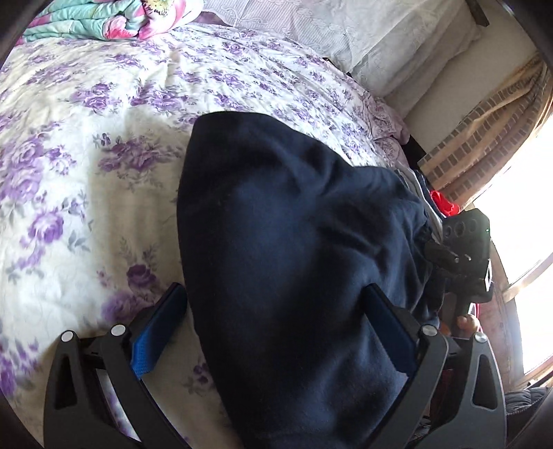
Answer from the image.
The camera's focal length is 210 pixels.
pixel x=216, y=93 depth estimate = 229 mm
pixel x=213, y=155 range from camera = 96 mm
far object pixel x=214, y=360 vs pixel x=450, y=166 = pixel x=450, y=166
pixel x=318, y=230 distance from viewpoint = 108 mm
